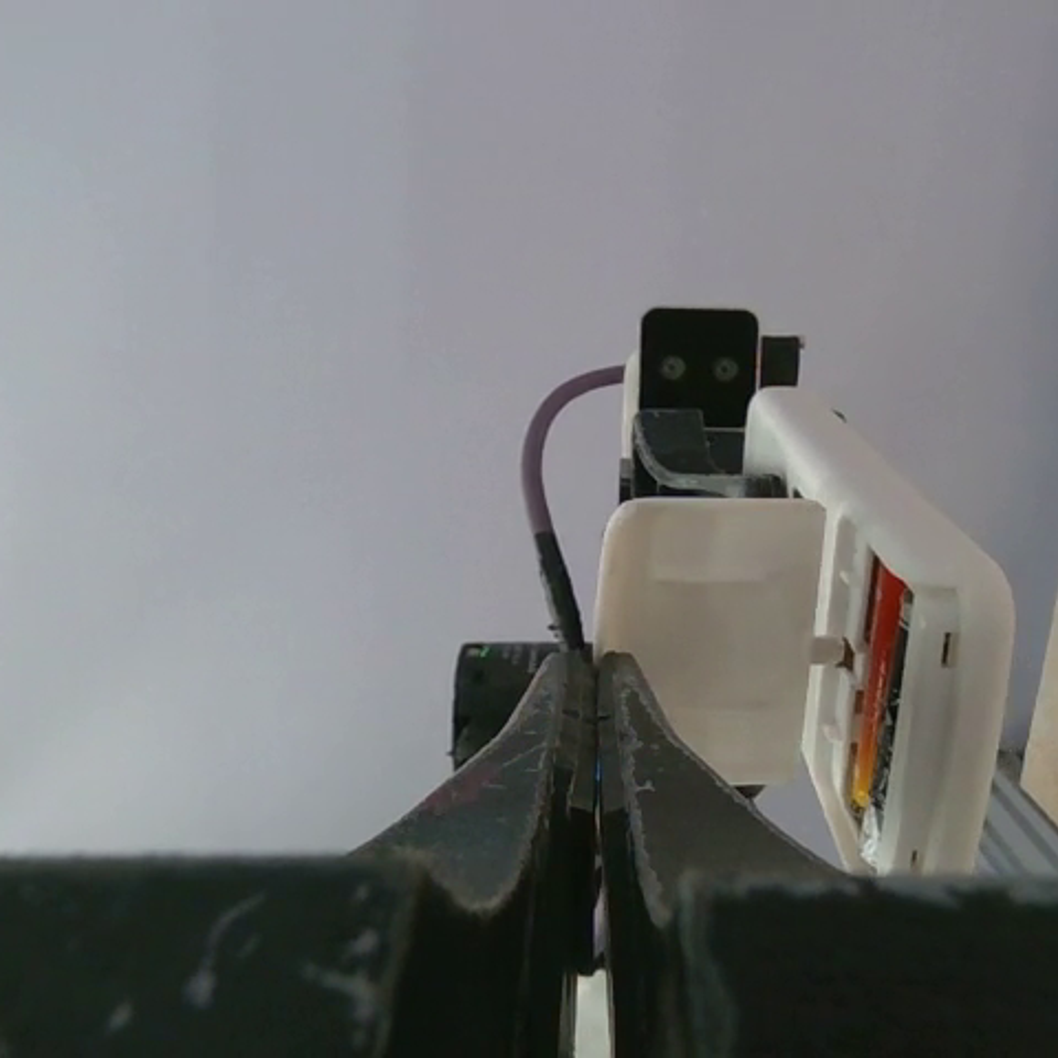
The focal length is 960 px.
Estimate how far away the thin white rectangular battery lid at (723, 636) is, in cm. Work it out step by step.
Actual span ≈ 3.3 cm
Endpoints: (595, 622), (800, 645)
Span in the image = √((800 − 595)² + (645 − 622)²) = 206 px
Depth = focal length × actual span ÷ span in the image = 960 × 3.3 ÷ 206 = 15.4 cm
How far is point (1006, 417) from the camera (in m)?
0.664
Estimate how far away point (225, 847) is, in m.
0.727
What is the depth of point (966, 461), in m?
0.671
